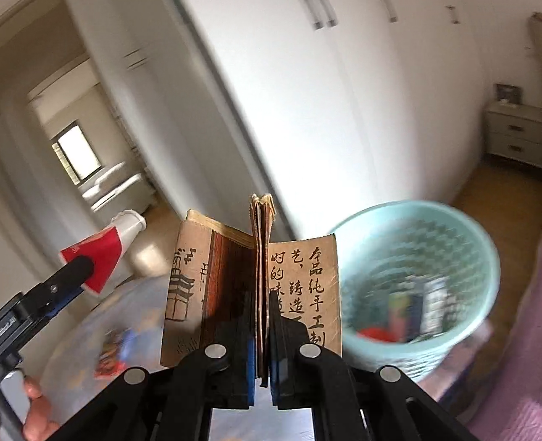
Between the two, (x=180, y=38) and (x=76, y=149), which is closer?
(x=180, y=38)

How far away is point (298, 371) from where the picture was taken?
0.231ft

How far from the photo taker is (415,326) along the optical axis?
333 mm

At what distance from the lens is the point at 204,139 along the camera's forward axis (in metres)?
0.80

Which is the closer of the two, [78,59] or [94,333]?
[94,333]

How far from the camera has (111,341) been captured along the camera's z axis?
332mm

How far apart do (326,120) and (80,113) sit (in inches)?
202.46

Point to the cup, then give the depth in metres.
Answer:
[102,255], 0.168 metres

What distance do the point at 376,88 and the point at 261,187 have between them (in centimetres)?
50.0

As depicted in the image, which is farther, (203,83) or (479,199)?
(479,199)

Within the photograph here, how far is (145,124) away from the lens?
0.91 meters

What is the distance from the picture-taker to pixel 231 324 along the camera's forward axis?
0.09m

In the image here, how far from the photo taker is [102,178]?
3.88 m

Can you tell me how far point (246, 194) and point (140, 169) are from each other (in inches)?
166.64

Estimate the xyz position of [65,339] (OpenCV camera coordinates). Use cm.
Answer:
(-46.2, 25.9, 39.8)

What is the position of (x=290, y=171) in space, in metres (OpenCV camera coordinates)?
(0.045, -0.115, 0.605)

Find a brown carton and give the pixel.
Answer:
[253, 285]

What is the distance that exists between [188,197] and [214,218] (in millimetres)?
162

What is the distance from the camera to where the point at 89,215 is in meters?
1.89
